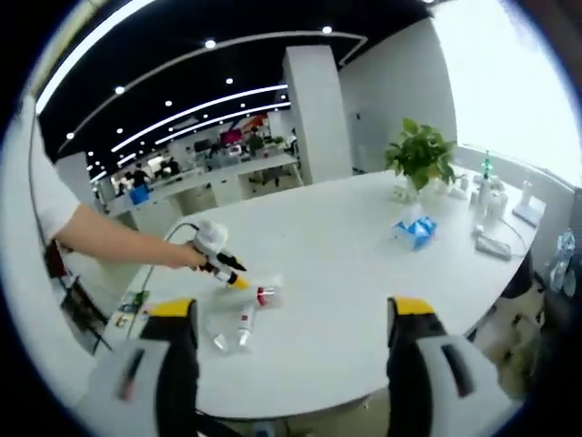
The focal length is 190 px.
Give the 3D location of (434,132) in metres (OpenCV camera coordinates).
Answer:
(0.651, -0.385, 0.630)

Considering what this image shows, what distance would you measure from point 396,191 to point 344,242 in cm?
41.0

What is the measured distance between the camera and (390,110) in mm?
2207

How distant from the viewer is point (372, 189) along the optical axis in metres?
0.990

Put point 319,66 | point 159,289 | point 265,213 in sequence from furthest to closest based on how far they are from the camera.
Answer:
point 319,66, point 265,213, point 159,289

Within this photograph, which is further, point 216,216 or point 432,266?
point 216,216

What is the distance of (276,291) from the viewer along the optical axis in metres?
0.463

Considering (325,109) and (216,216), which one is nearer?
(216,216)

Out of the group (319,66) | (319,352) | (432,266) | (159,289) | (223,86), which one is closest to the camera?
(319,352)

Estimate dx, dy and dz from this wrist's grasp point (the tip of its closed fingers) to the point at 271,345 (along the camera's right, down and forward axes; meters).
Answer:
(-0.054, 0.208, 0.194)

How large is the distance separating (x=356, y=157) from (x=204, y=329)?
381.2cm

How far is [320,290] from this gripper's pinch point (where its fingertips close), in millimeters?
344

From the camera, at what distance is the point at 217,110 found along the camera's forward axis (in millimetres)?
4696

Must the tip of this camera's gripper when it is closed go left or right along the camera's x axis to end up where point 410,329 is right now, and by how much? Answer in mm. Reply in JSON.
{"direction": "right", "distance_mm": 43}

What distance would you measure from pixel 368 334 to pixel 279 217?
0.664m

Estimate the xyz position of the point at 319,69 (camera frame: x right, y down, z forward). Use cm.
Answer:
(39.5, -213.0, 214.3)

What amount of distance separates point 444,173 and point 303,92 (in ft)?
7.793

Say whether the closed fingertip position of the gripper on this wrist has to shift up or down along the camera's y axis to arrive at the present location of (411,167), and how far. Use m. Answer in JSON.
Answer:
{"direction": "up", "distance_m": 0.263}

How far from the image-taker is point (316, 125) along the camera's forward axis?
8.203ft

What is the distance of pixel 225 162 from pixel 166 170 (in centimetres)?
238.5

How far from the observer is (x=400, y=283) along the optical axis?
1.290ft

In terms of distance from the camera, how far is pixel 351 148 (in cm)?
363.2

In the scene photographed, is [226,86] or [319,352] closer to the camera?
[319,352]

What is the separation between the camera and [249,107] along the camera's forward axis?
4878 mm

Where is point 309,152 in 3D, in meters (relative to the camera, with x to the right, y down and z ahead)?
(0.251, -0.931, 2.661)

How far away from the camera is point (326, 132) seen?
2.555m

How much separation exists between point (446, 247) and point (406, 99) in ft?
7.819
